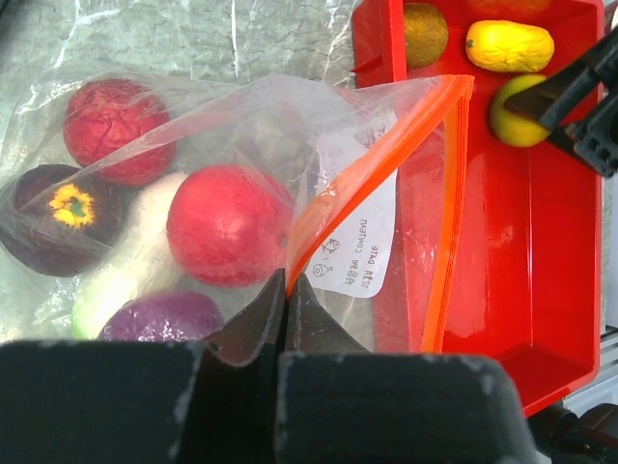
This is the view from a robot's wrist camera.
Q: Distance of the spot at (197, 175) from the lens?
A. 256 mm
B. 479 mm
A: A
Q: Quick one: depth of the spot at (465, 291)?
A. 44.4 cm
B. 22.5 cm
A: A
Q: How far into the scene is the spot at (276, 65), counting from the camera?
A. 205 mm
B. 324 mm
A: B
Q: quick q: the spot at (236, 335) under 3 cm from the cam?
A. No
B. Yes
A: A
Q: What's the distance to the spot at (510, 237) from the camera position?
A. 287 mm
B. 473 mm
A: B
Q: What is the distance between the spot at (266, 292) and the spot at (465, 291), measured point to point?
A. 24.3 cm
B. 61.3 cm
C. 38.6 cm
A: C
